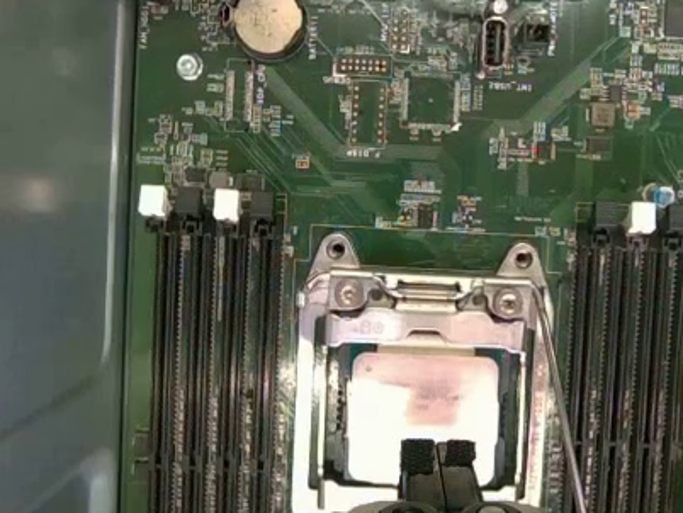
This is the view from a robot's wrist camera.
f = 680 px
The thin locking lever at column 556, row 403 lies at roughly 200 millimetres from the camera.
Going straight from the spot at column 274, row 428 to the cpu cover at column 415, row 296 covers 59 millimetres.
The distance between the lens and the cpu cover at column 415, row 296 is 197 millimetres.
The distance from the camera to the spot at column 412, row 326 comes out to 196 millimetres.
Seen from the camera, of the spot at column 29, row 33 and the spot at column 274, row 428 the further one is the spot at column 274, row 428.
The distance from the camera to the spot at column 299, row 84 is 199 millimetres.
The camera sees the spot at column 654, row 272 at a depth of 192 millimetres.
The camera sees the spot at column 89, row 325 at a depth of 193 millimetres.
